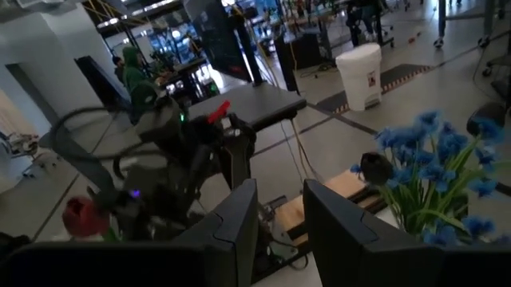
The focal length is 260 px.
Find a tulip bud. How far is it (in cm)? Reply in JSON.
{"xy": [377, 167], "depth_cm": 28.6}
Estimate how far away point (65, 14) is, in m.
4.717
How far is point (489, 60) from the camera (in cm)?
276.0
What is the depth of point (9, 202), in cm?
391.6
